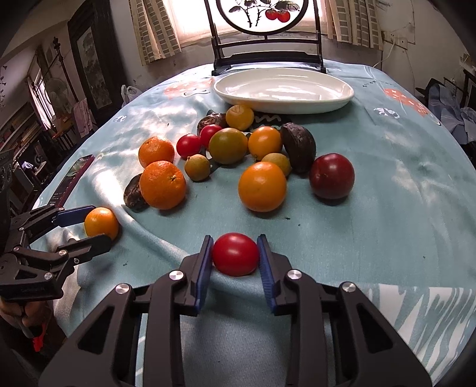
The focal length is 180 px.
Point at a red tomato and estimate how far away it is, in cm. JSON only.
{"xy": [235, 254], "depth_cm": 9.8}
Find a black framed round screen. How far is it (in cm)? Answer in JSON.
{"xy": [265, 57], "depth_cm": 47.3}
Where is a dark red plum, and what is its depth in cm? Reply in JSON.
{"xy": [332, 176], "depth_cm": 12.3}
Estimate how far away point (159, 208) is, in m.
0.155
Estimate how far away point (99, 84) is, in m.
1.103
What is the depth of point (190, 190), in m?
0.176
